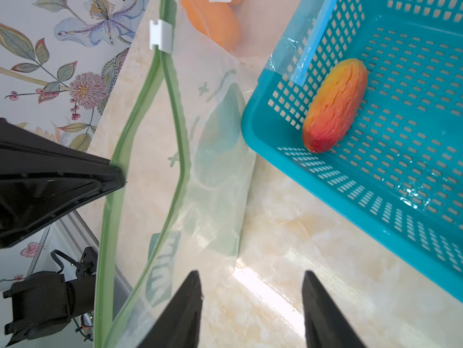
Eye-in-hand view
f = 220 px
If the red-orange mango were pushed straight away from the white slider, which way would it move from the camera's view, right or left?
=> right
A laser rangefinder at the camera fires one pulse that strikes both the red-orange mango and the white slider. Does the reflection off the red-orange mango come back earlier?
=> no
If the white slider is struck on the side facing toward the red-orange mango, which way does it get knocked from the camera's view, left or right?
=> left
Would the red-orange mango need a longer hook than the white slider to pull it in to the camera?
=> yes
